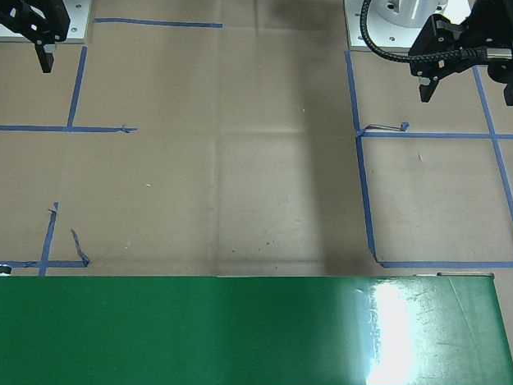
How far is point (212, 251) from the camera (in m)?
0.863
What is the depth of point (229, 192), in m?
0.915
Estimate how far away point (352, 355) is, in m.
0.730
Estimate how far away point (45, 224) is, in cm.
87.3
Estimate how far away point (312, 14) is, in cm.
110.8
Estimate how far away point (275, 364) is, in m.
0.719
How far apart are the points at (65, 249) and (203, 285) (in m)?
0.238
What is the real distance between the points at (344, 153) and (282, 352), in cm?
37.3
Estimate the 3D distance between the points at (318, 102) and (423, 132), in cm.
19.0
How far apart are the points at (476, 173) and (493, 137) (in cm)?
8.4
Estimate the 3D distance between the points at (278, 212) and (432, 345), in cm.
30.1
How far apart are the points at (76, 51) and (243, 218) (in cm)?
45.6
